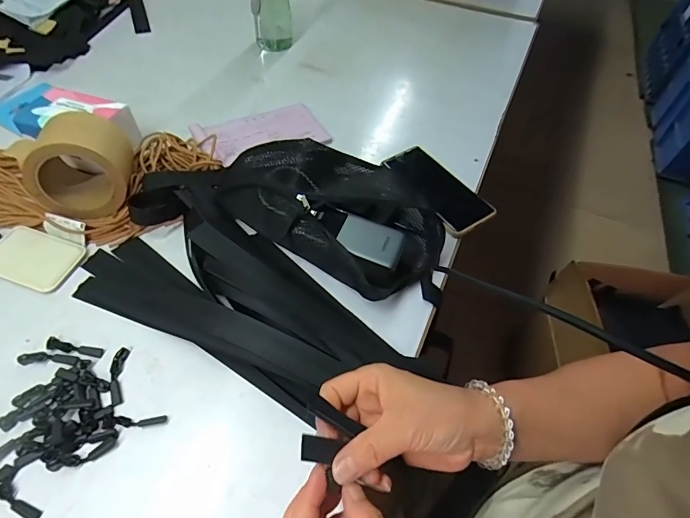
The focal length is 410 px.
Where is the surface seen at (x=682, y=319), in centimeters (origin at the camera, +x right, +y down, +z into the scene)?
(82.4, 14.8, 102.9)

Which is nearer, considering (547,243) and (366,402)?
(366,402)

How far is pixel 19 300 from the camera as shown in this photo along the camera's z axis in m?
0.435

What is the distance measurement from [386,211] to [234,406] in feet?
0.897

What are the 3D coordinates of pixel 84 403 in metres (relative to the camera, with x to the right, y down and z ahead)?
(-0.244, 0.135, 0.371)

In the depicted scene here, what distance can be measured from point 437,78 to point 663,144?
1277mm

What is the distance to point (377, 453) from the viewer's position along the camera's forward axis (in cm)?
26.5

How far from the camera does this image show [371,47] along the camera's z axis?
114.9 centimetres

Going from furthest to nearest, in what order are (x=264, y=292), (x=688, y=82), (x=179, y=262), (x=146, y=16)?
1. (x=688, y=82)
2. (x=146, y=16)
3. (x=179, y=262)
4. (x=264, y=292)

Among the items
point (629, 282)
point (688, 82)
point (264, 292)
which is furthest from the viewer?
point (688, 82)

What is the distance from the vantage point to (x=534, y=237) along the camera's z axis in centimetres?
192.6

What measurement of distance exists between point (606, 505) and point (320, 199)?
0.362 m

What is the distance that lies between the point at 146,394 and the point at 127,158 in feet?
0.975

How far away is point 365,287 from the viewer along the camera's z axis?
446mm

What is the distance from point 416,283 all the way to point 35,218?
0.473 meters

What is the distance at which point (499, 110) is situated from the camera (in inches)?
51.36

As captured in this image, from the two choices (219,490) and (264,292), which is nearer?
(219,490)

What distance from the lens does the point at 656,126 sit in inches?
76.67

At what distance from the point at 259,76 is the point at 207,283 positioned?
17.68 inches

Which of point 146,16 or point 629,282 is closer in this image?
point 146,16

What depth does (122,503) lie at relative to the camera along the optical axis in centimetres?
33.7

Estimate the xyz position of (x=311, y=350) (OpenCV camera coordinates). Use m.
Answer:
(-0.033, 0.090, 0.400)

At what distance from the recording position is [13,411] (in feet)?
1.199
